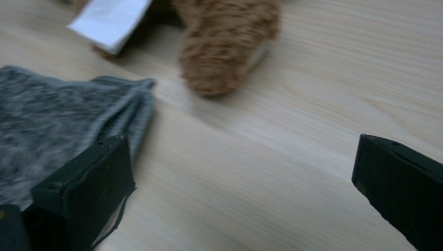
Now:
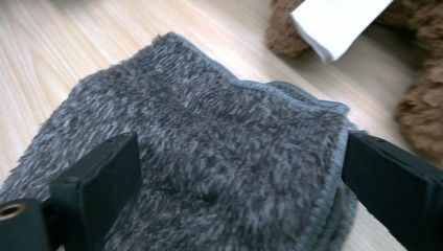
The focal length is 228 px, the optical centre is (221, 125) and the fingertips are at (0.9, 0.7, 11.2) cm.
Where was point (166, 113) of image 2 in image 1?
out of view
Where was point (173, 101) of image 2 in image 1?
[4, 114]
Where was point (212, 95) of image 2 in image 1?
[36, 101]
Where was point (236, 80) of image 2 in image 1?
[62, 84]
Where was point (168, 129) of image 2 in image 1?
out of view
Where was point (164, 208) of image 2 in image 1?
out of view
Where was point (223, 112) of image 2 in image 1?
[42, 109]
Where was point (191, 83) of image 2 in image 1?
[22, 97]
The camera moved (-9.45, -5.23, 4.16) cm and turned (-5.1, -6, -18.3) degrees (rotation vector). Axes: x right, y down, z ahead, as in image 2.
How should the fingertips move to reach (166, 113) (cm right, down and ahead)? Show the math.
Match in image 1: out of view, so can't triangulate
Depth ≈ 10.9 cm
Right of the camera = (x − centre x) × depth / focal length = (166 − 221) × 10.9 / 228 = -2.6 cm
Down from the camera = (y − centre y) × depth / focal length = (113 − 125) × 10.9 / 228 = -0.6 cm
From the fingertips = (right, down, depth) − fingertips = (-2.6, -0.6, 10.9) − (0.9, 0.7, 11.2) = (-3.5, -1.3, -0.3) cm
Between the fingers? maybe
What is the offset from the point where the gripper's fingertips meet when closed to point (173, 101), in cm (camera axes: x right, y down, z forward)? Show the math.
Match in image 1: (4, 114)
Lens distortion: small
Without the rotation = (4, 114) rotated by (5.1, 6, 18.3) degrees = (58, 36)
Parallax in x = 58 − 173 = -115 px
Pixels from centre = 58 − 221 = -163 px
Depth = (focal length × move right − pixels from centre × move ahead) / parallax = (228 × (-9.45) − (-163) × 4.16) / (-115) = (-2154.6 − (-678.08)) / (-115) = -1476.52 / (-115) = 12.8 cm
Right of the camera = (x − centre x) × depth / focal length = (173 − 221) × 12.8 / 228 = -2.7 cm
Down from the camera = (y − centre y) × depth / focal length = (101 − 125) × 12.8 / 228 = -1.3 cm
From the fingertips = (right, down, depth) − fingertips = (-2.7, -1.3, 12.8) − (0.9, 0.7, 11.2) = (-3.6, -2.0, 1.6) cm
Between the fingers? no
